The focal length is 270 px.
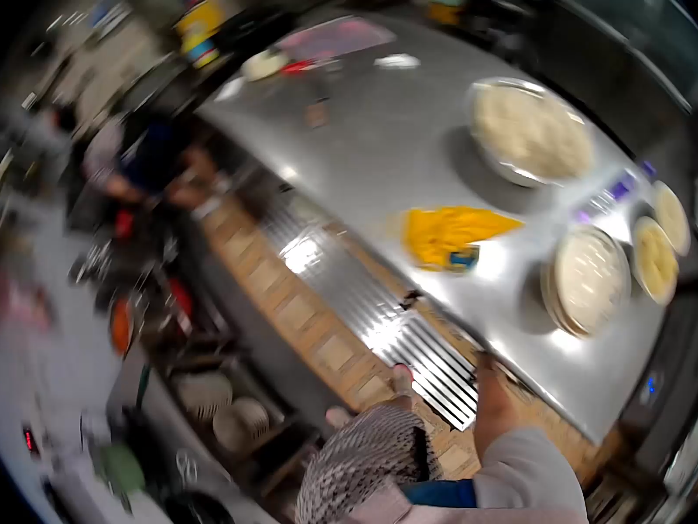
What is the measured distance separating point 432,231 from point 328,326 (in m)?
1.001

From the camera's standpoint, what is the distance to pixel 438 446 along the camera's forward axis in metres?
1.146

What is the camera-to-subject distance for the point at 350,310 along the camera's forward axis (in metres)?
1.396

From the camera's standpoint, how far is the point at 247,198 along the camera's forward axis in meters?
1.654

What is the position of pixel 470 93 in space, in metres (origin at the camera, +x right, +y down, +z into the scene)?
(0.276, -0.392, 0.487)

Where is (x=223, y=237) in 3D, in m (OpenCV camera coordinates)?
(-0.796, -0.154, 1.560)

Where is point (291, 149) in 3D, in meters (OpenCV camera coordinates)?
(-0.179, -0.342, 0.755)

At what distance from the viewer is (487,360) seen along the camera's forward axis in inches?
21.37

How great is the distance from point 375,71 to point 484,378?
95.2 centimetres

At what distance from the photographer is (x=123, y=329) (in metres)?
0.822

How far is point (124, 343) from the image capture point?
80.5cm

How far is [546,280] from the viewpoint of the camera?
410 millimetres

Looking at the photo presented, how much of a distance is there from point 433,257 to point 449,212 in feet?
0.353

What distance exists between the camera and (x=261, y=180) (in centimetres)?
170.0

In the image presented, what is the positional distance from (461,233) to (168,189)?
173.7cm

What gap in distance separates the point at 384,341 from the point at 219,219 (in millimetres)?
1252

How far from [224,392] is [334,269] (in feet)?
2.850

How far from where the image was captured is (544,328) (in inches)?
19.67
